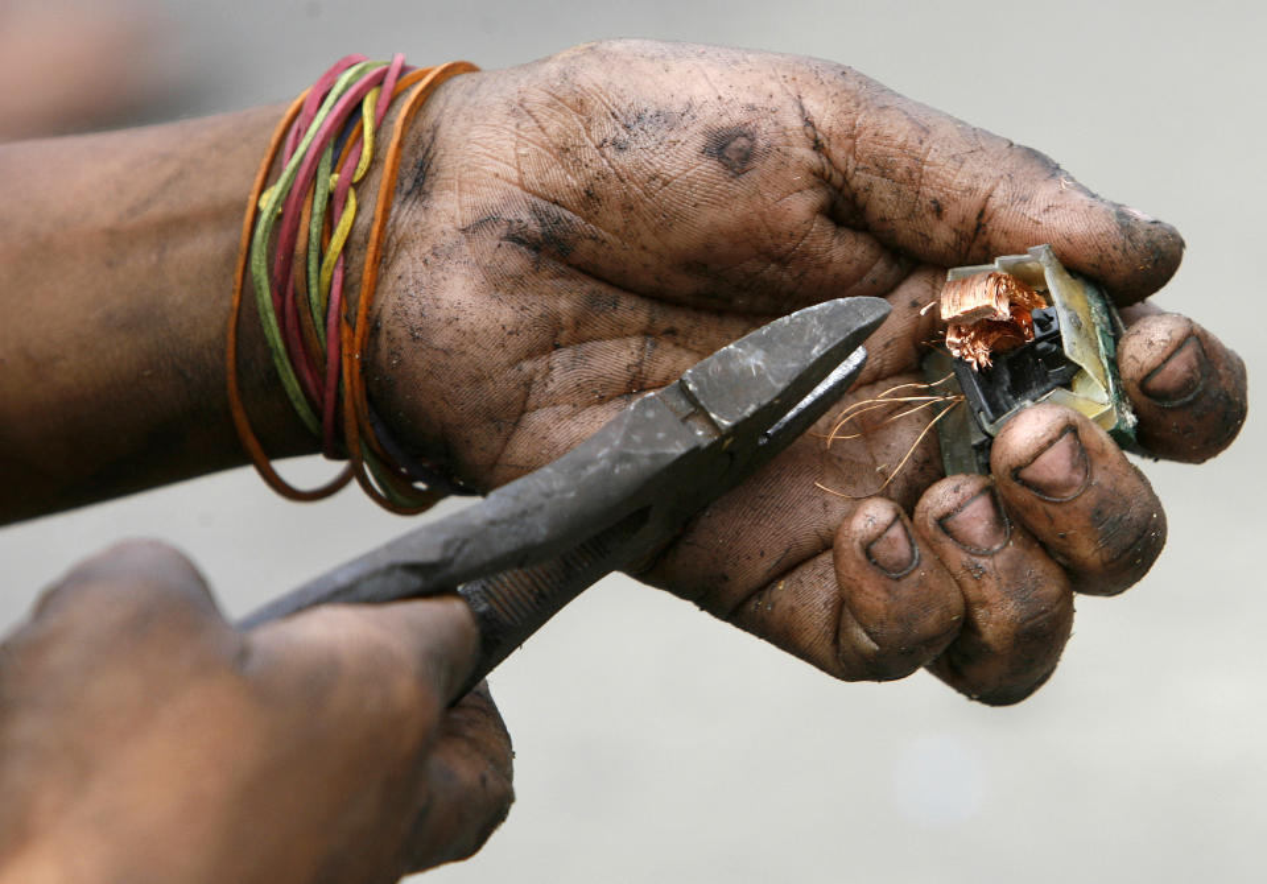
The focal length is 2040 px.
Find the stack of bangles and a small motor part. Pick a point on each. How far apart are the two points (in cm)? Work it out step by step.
Stack of bangles: at (314, 273), depth ≈ 37.3 cm
Small motor part: at (1023, 354), depth ≈ 36.3 cm
Offset in the image plane ≈ 12.9 cm
Depth offset = 37.3 - 36.3 = 1.0 cm
Distance = √(offset in the image plane² + depth offset²) = √(12.9² + 1.0²) = 12.9 cm
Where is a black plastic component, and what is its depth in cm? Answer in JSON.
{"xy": [1018, 372], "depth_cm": 36.4}
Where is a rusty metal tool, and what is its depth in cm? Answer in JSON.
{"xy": [615, 483], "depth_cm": 31.6}
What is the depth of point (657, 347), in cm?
38.2
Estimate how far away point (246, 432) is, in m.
0.39
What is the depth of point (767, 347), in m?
0.33
